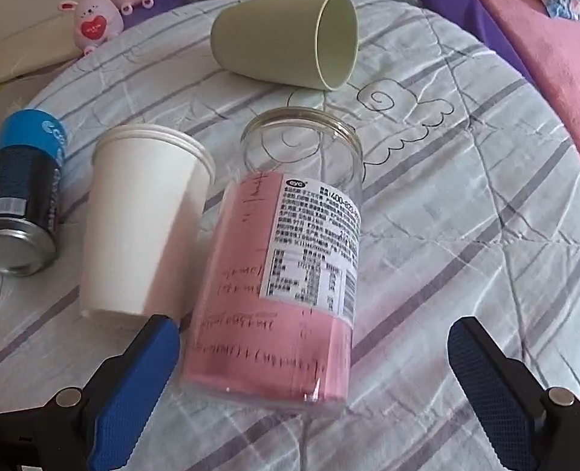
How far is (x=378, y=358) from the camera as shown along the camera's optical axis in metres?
0.171

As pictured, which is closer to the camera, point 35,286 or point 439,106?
point 35,286

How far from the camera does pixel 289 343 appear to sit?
0.124m

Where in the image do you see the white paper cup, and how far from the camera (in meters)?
(140,225), 0.168 meters

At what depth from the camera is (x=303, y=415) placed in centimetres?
16.2

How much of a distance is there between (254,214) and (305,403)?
75 millimetres

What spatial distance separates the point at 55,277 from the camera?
215mm

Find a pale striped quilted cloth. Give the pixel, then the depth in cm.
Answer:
(470, 194), 21.3 cm

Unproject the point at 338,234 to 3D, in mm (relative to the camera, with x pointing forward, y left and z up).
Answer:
(151, -20, 0)

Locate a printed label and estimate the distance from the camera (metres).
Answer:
(282,261), 0.136 metres

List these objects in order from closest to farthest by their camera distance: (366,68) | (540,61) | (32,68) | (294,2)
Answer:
(294,2), (366,68), (540,61), (32,68)

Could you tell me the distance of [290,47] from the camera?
23.7cm

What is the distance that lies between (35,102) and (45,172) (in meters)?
0.201

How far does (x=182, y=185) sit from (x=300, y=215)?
7.0 centimetres

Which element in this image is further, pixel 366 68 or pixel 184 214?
pixel 366 68

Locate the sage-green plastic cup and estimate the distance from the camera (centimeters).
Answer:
(288, 40), 23.5 centimeters

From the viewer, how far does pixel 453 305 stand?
0.585 ft

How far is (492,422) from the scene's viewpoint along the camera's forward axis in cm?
7.7

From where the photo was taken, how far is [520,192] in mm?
210

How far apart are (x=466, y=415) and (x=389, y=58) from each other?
0.928 ft

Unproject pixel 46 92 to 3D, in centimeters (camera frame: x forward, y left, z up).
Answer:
(34.2, 28.5, 16.1)
